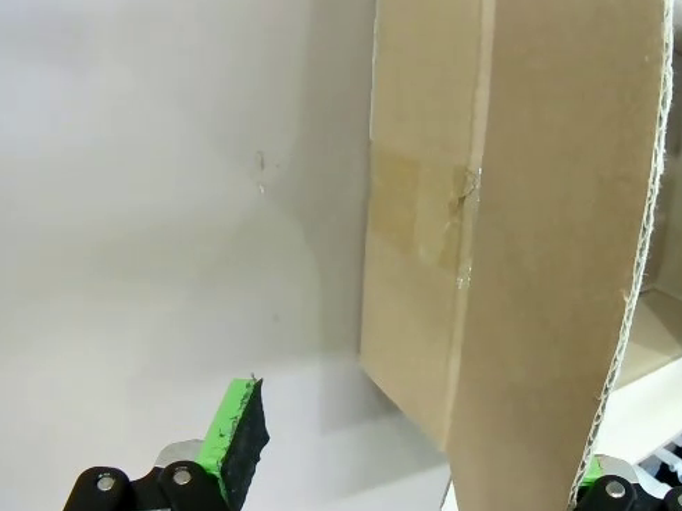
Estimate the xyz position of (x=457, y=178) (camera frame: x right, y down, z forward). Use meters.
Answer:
(0.047, -0.031, 0.198)

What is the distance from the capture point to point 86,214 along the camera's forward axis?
237mm

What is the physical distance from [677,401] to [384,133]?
13.39 inches

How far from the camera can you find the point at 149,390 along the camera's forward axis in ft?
0.91

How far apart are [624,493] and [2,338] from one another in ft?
0.94

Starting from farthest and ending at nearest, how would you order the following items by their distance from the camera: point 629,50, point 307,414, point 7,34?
point 307,414, point 7,34, point 629,50

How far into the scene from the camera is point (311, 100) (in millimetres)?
270

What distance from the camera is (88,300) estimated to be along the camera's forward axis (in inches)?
9.79

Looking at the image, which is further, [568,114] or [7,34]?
[7,34]

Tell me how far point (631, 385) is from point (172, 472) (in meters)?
0.31

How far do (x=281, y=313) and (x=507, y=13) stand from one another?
21.1cm

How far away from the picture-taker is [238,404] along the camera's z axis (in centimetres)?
12.8

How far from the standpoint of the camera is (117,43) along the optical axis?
0.716 ft

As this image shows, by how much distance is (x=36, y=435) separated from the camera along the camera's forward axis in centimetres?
25.2

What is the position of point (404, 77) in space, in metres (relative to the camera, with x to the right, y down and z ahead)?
(0.031, -0.089, 0.239)

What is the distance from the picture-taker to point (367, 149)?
0.29 m

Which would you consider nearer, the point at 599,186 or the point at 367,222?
the point at 599,186

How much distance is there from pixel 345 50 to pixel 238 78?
2.47 inches

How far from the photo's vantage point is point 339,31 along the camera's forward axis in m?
0.26

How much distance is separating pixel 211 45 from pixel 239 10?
0.077 feet

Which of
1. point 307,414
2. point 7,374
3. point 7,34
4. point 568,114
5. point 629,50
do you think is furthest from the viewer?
point 307,414

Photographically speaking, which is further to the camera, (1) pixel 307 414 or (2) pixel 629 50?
(1) pixel 307 414

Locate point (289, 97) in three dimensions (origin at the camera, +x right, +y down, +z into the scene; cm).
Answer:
(-2.8, -8.5, 26.4)
